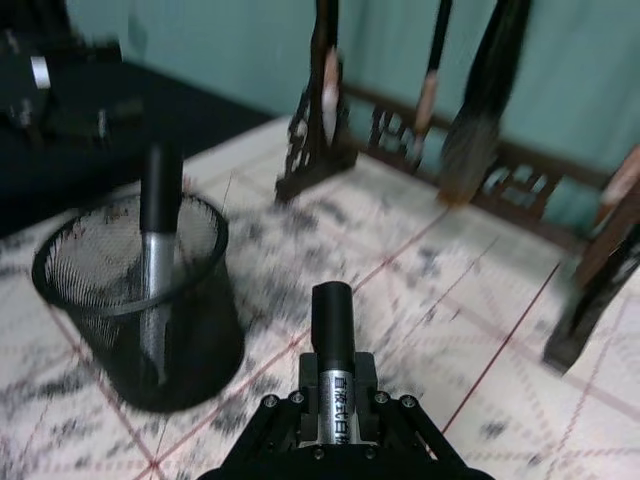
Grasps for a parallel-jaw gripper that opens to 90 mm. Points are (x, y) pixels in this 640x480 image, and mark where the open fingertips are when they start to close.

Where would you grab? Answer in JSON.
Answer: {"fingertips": [[79, 187], [241, 201]]}

